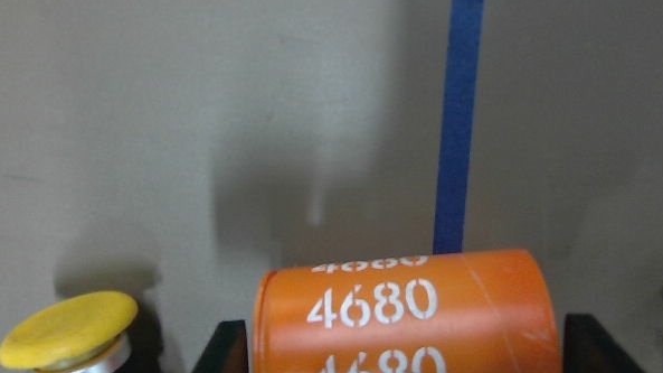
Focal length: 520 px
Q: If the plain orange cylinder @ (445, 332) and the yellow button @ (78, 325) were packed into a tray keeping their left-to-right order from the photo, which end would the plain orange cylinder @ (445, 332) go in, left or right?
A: Right.
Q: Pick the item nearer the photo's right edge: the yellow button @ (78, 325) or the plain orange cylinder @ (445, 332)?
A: The plain orange cylinder.
